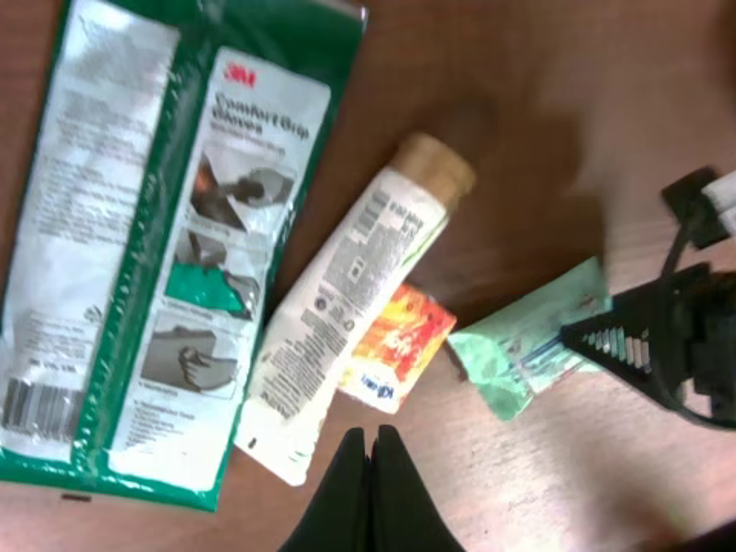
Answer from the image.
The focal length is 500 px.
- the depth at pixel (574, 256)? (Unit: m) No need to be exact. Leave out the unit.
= 0.36
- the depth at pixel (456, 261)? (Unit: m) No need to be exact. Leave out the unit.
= 0.34
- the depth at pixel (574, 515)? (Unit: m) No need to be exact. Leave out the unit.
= 0.42
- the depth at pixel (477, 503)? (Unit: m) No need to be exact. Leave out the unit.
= 0.39
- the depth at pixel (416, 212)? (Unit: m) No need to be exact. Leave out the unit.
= 0.27
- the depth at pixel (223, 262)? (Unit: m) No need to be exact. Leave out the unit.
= 0.27
